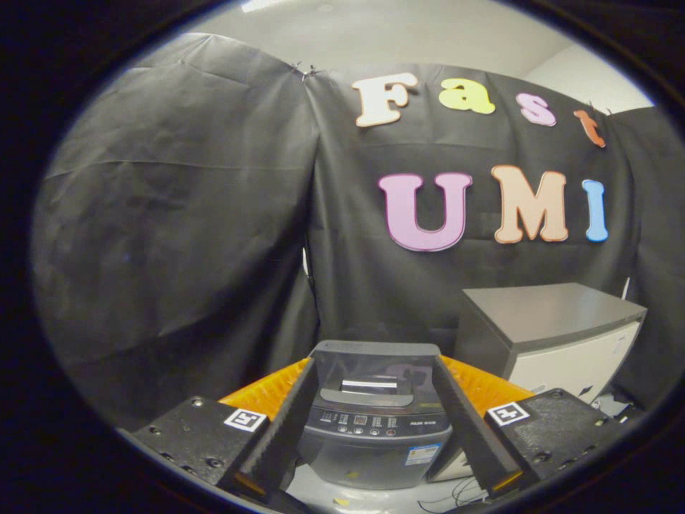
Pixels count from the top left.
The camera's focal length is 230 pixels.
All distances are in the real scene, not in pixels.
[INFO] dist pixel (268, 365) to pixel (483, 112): 1005 millimeters
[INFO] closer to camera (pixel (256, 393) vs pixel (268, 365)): pixel (256, 393)
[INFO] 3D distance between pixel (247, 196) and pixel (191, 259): 204 millimeters
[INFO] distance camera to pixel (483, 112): 463 millimeters
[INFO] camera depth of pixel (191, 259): 362 millimeters
